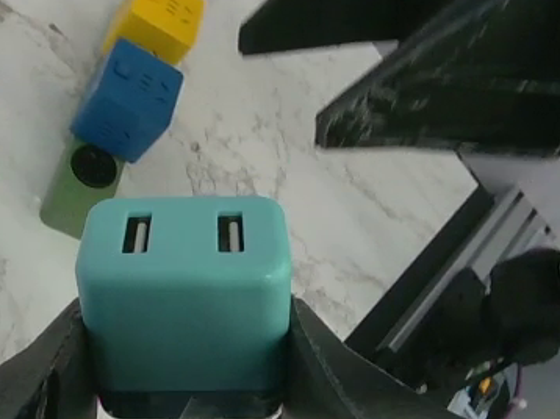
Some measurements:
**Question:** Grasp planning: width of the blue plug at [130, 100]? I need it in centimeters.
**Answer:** ~6 cm

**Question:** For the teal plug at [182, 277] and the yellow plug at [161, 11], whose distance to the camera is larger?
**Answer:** The yellow plug

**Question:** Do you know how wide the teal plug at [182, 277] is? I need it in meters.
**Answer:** ~0.04 m

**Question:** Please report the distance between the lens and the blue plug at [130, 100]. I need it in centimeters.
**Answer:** ~44 cm

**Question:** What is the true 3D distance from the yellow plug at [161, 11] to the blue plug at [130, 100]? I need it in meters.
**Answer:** ~0.10 m

